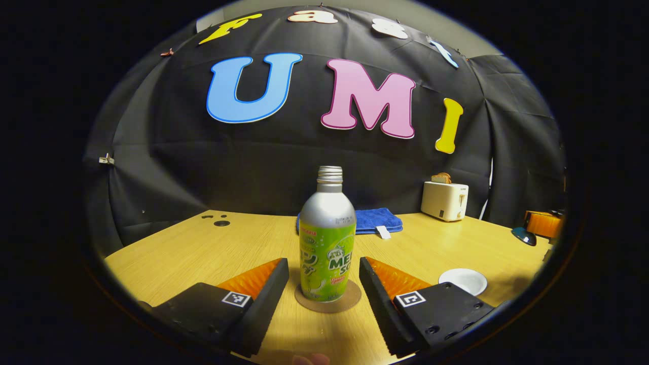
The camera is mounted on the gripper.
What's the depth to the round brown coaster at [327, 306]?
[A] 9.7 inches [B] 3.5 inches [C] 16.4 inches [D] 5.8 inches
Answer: [D] 5.8 inches
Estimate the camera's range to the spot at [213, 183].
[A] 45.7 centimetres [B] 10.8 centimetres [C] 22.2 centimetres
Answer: [A] 45.7 centimetres
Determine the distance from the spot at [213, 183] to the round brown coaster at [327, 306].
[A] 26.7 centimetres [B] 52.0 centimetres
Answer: [B] 52.0 centimetres
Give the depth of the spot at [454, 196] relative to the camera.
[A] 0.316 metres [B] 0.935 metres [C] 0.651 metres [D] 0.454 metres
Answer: [D] 0.454 metres
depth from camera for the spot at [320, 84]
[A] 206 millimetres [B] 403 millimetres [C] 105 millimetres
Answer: [B] 403 millimetres
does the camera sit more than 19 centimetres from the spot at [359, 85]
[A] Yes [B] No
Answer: [A] Yes
